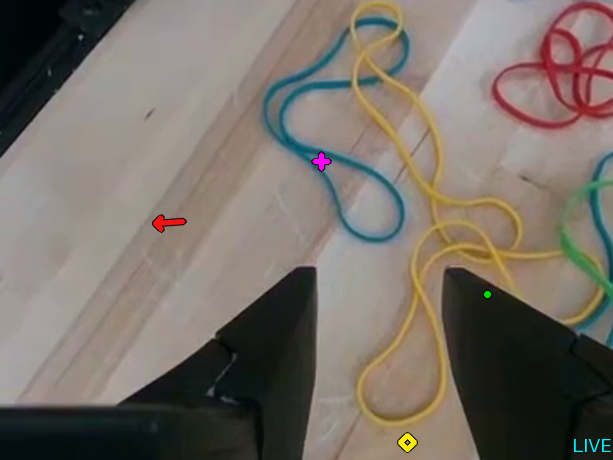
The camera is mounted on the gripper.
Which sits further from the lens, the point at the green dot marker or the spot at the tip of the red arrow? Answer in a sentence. Measured from the camera, the farther of the spot at the tip of the red arrow and the point at the green dot marker is the spot at the tip of the red arrow.
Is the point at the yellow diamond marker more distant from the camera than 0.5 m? No
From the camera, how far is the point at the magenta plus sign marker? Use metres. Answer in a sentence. Relative to the camera, the point at the magenta plus sign marker sits at a depth of 0.234 m.
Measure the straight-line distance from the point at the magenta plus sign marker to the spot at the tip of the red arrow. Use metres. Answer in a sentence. distance from the point at the magenta plus sign marker to the spot at the tip of the red arrow is roughly 0.074 m
